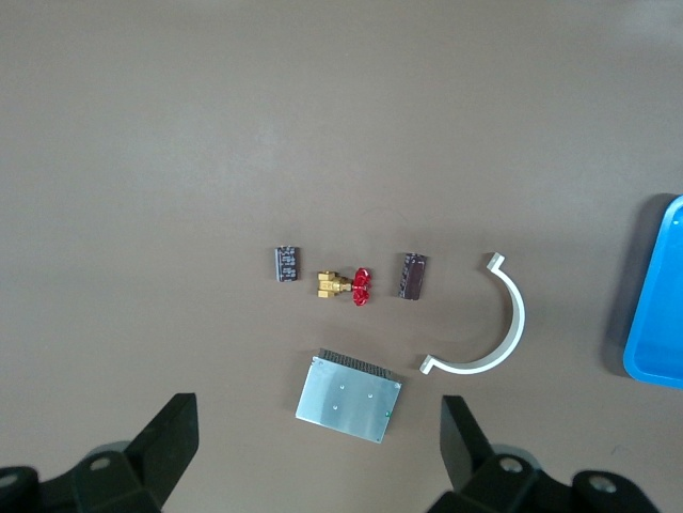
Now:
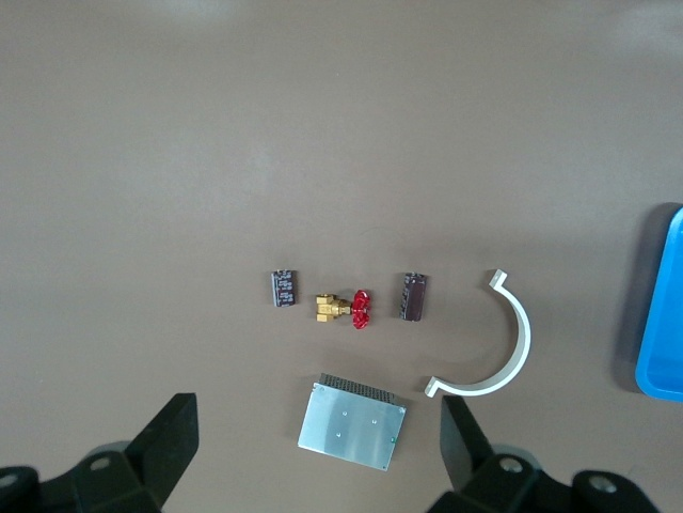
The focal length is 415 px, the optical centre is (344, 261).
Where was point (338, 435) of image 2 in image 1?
[335, 408]
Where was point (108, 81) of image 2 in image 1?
[118, 53]
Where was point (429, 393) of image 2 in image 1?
[424, 370]
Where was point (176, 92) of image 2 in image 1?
[186, 66]
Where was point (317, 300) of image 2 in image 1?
[319, 277]
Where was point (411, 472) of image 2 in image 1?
[404, 446]
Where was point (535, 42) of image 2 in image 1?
[542, 29]
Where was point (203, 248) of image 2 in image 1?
[208, 222]
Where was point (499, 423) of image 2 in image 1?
[491, 402]
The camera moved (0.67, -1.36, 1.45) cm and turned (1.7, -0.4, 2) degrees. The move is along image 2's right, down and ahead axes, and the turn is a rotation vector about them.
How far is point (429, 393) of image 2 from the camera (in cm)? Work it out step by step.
In image 1: (424, 370)
Lens distortion: small
Corrected for the turn = (424, 370) rotated by (-1.7, 0.4, -2) degrees = (432, 380)
Disparity in y = 380 − 393 = -13 px
Pixels from centre = 380 − 261 = 119 px
Depth = (focal length × move down − pixels from centre × move ahead) / disparity = (415 × (-1.36) − 119 × 1.45) / (-13) = (-564.4 − 172.55) / (-13) = -736.95 / (-13) = 56.7 cm
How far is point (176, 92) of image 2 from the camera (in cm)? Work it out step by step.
In image 1: (186, 66)
Lens distortion: small
Corrected for the turn = (186, 66) rotated by (-1.7, 0.4, -2) degrees = (185, 87)
Disparity in x = 185 − 176 = 9 px, too small to triangulate
Estimated depth ≈ 56.0 cm
